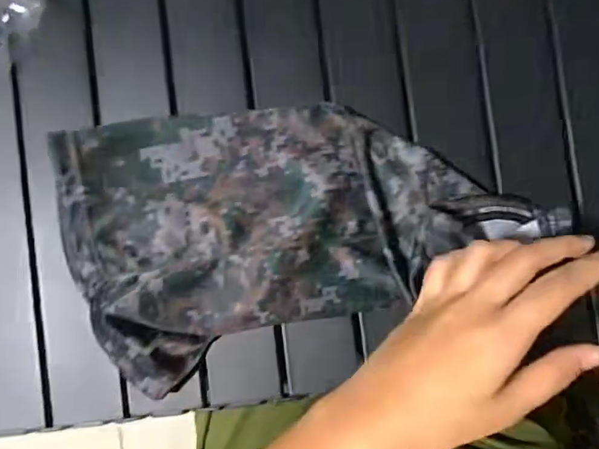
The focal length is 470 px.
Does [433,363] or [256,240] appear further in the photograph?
[256,240]

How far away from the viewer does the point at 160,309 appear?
0.337 metres

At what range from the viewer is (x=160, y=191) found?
35.4 cm

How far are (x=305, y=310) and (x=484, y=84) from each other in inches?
8.51

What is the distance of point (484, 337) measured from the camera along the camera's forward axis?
0.222 m

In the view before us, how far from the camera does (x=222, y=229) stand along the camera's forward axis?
1.139ft

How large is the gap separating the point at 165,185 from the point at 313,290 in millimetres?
135

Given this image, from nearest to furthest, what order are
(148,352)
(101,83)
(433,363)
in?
1. (433,363)
2. (148,352)
3. (101,83)

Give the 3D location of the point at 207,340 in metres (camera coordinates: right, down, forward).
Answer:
(-0.066, 0.083, 0.342)

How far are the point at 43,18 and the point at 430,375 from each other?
0.371 m

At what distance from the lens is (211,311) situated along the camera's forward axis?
339 mm

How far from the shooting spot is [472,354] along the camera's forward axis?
22.2 centimetres

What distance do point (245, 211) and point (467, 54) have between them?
204 millimetres

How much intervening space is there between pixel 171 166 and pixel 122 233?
60 millimetres

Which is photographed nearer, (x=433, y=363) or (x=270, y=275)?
(x=433, y=363)

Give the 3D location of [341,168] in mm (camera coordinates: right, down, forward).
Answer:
(31, -41, 349)

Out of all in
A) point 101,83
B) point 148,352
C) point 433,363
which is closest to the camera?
point 433,363

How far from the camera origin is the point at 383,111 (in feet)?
1.173

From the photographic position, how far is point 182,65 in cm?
39.3

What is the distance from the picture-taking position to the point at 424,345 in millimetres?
232

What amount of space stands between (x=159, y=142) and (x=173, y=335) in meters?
0.141

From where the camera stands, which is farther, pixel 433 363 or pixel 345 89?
pixel 345 89

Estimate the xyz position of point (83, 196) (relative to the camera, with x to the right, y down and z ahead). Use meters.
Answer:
(-0.158, -0.020, 0.354)
